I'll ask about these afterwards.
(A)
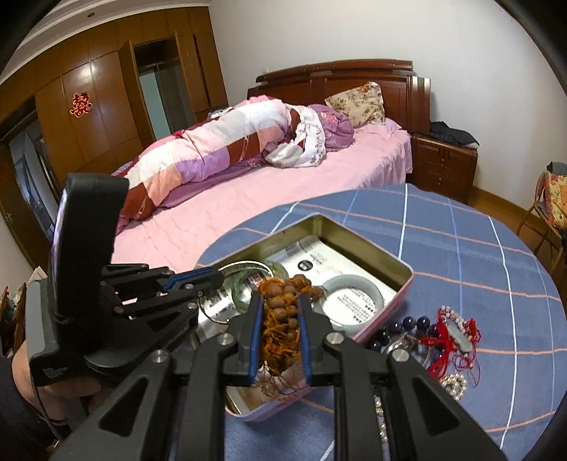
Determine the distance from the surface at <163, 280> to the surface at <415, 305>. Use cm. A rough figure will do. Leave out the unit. 25
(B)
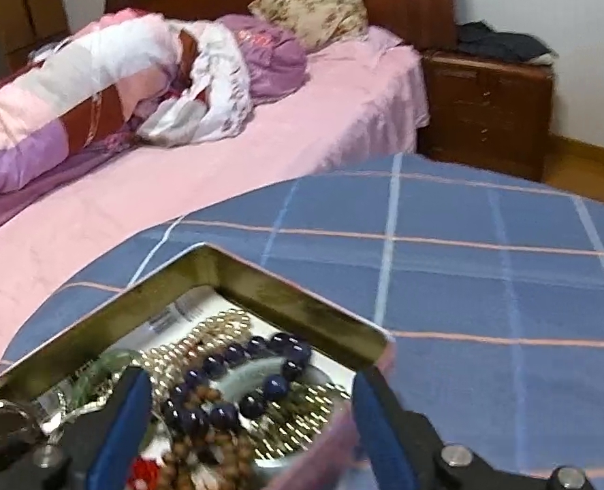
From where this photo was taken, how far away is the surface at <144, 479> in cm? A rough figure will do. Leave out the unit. 16
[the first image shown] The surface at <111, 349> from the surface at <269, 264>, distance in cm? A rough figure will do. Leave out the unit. 19
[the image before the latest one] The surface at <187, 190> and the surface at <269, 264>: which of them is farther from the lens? surface at <187, 190>
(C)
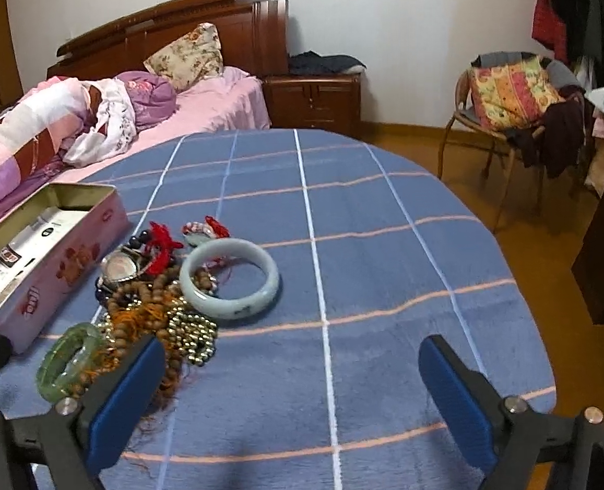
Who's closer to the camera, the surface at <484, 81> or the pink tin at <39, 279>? pink tin at <39, 279>
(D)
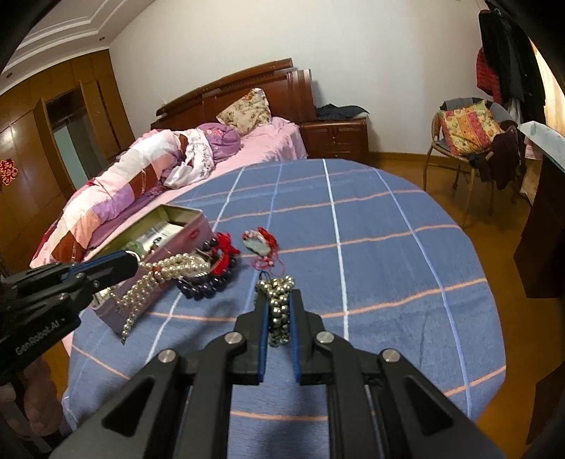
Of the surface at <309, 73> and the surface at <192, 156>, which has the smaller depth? surface at <192, 156>
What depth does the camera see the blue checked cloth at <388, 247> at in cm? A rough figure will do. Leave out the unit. 21
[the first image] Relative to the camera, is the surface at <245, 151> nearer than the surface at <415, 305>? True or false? false
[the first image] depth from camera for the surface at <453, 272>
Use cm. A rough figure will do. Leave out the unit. 21
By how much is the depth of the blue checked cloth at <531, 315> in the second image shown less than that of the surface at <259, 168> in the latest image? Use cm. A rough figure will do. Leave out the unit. 21
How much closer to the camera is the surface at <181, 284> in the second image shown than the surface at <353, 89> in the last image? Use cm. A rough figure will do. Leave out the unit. 119
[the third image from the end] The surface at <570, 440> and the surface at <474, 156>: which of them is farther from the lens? surface at <474, 156>
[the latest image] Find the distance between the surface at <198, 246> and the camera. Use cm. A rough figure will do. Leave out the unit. 28
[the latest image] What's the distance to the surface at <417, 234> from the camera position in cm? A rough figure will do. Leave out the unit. 21
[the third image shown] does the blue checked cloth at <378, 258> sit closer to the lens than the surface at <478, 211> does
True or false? true
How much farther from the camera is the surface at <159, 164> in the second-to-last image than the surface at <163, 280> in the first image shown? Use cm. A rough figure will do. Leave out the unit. 26
